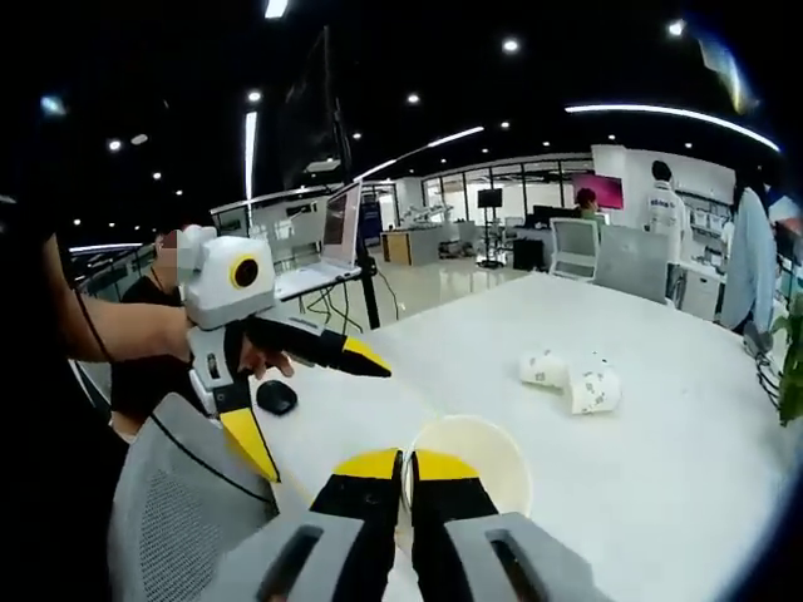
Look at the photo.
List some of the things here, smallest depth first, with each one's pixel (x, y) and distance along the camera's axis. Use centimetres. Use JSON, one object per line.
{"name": "white paper cup", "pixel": [505, 474], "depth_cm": 11.9}
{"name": "white paper cup", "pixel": [596, 390], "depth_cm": 29.7}
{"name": "white paper cup", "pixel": [547, 369], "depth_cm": 37.4}
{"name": "black computer mouse", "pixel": [274, 396], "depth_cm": 41.9}
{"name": "laptop", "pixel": [338, 261], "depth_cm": 75.2}
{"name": "gray mesh chair", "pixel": [575, 240], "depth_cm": 174.2}
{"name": "pink display screen", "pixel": [607, 191], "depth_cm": 190.0}
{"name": "black monitor", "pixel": [540, 215], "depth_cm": 393.3}
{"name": "black monitor", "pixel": [487, 198], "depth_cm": 399.6}

